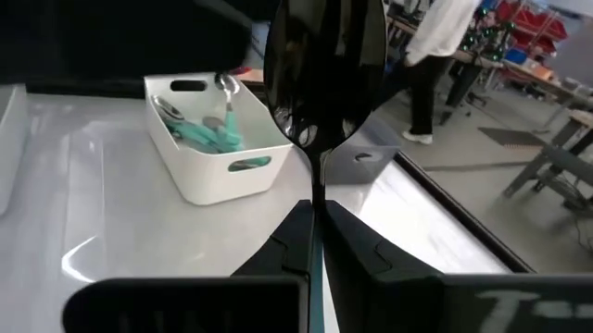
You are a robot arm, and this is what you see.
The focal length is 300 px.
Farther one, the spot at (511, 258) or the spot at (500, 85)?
the spot at (500, 85)

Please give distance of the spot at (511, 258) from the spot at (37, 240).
approximately 0.59m

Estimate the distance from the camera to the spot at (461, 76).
approximately 3.34m

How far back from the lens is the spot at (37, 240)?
approximately 0.26m

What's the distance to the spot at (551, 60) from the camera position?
approximately 4.80m

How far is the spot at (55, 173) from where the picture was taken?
approximately 0.33m

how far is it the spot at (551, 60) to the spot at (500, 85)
approximately 0.79m

